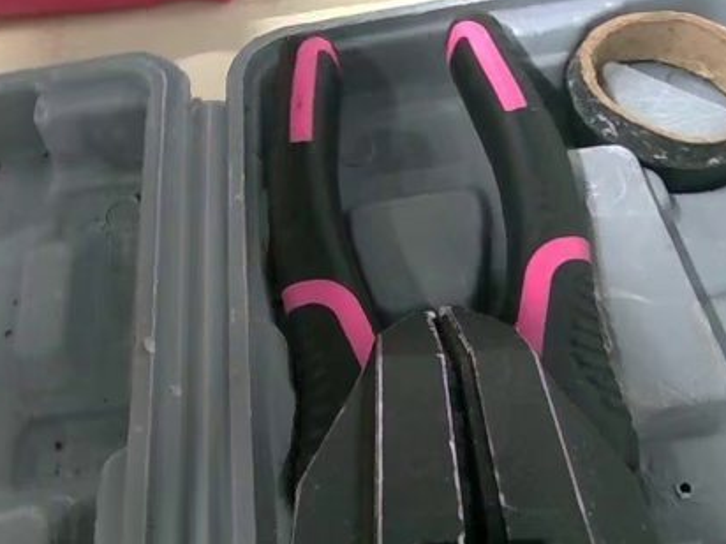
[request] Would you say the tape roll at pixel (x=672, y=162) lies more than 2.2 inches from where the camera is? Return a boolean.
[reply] True
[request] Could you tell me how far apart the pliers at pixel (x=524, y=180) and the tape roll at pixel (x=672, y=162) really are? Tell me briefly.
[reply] 1.2 inches
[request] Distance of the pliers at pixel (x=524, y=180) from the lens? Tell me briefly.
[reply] Around 4.7 inches.
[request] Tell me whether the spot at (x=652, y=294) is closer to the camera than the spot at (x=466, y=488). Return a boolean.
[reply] False
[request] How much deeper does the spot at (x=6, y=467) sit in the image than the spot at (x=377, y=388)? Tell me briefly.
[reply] The spot at (x=6, y=467) is 1.6 inches farther back.
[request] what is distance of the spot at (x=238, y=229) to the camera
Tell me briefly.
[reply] About 4.8 inches.
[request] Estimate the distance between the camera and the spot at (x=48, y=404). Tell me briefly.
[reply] I'd estimate 4.6 inches.
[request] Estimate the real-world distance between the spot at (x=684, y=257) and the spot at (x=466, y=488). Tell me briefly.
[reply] Around 3.1 inches, point to point.
